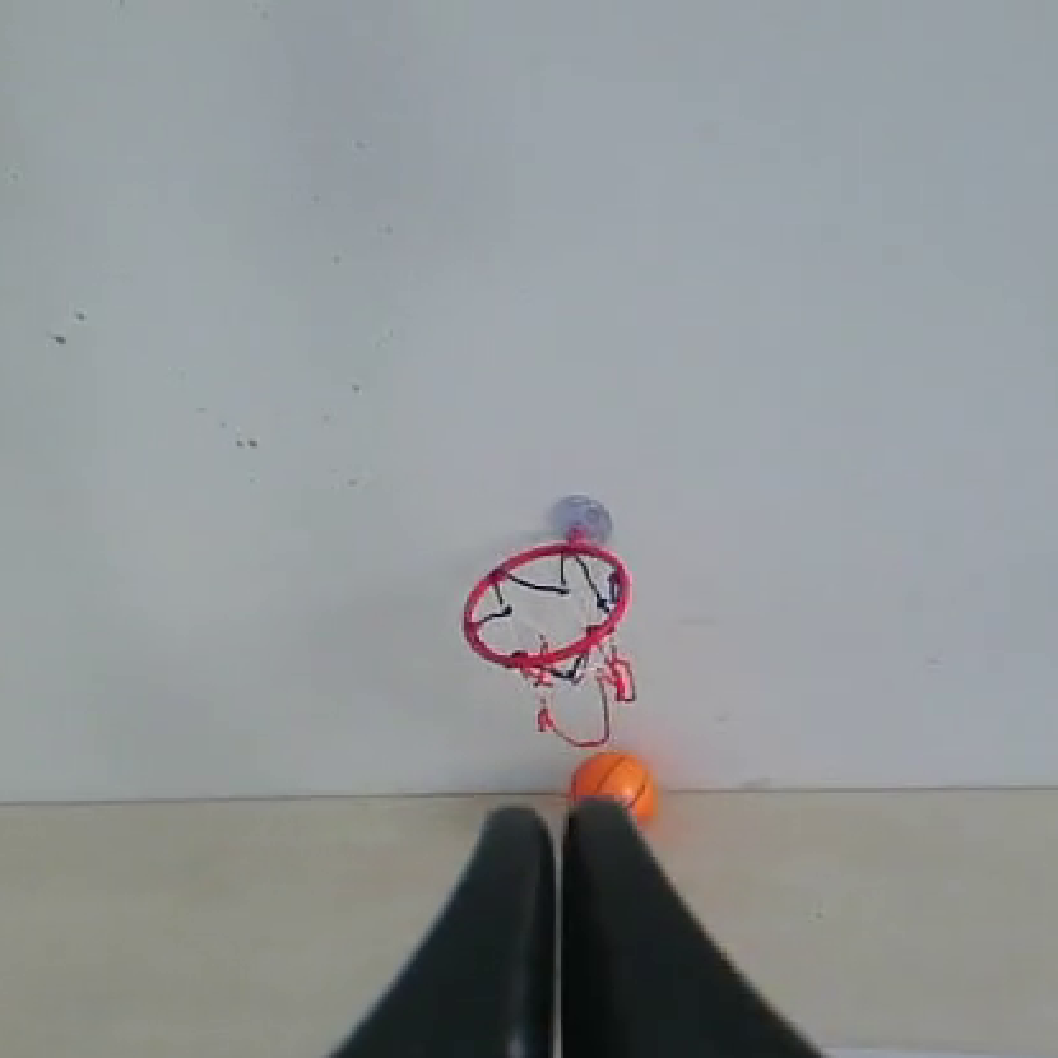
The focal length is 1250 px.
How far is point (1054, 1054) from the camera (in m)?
0.66
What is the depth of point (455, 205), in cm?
68.8
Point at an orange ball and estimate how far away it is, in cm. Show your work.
Pixel: (613, 783)
Edge pixels: (578, 767), (657, 796)
Span in the image = √((657 - 578)² + (796 - 767)²) = 84 px
Real span ≈ 5.9 cm
Distance = focal length × real span / span in the image = 1250 × 5.9 / 84 = 87.8 cm
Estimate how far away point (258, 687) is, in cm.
96.2
